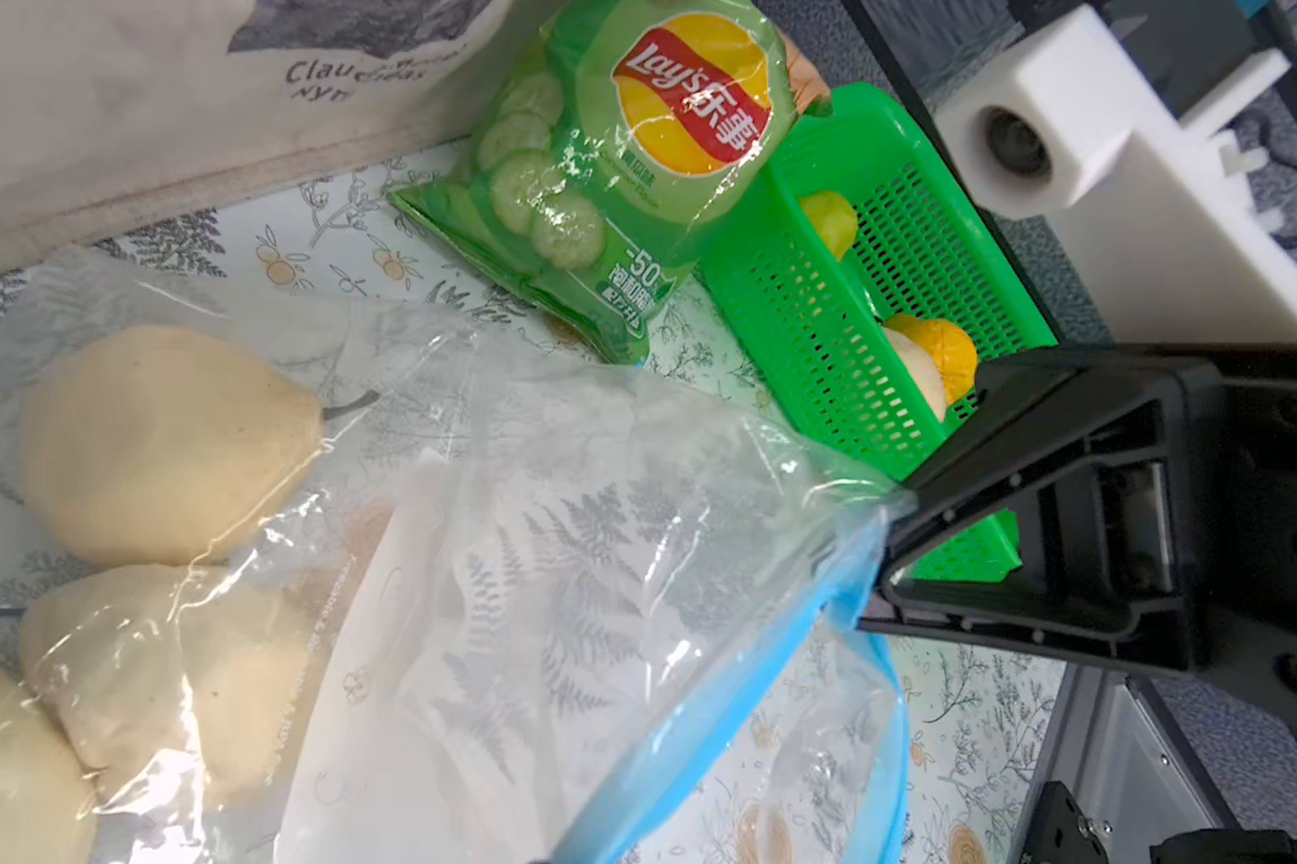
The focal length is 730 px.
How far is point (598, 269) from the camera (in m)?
0.370
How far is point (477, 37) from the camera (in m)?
0.356
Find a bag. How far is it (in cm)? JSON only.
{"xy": [645, 109], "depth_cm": 35.6}
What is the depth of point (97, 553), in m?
0.224
